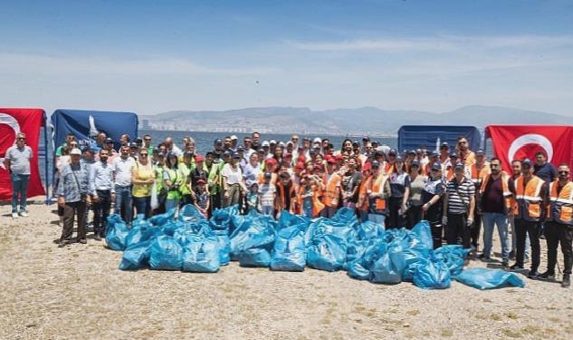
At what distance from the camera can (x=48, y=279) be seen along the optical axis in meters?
6.37

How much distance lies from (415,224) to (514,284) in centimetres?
198

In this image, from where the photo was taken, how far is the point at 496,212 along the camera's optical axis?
7.36 m

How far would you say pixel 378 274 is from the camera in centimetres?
649

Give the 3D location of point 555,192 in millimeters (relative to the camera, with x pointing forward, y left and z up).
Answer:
(6543, -4032, -339)

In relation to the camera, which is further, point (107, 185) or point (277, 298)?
point (107, 185)

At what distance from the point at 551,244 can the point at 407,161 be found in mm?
2869

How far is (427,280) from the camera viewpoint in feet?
20.7

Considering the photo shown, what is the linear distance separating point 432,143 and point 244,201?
6237mm

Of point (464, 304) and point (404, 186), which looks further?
point (404, 186)

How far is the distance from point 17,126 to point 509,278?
11.6 meters

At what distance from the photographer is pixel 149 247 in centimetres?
701

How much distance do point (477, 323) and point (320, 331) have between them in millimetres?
1921

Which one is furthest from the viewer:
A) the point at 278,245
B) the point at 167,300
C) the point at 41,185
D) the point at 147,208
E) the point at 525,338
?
the point at 41,185

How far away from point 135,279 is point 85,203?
243 cm

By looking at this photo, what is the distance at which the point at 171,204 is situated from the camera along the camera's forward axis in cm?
854

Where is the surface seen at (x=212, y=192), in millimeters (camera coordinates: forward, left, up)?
(8938, 1520, -464)

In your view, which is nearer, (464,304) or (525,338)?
(525,338)

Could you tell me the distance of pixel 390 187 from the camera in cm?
793

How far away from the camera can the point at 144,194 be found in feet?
27.7

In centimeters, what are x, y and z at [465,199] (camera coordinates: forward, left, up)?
(735, -302, -50)

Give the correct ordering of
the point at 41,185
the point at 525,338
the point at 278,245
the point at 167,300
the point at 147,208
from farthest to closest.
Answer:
the point at 41,185, the point at 147,208, the point at 278,245, the point at 167,300, the point at 525,338

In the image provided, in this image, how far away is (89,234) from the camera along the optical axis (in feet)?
29.0
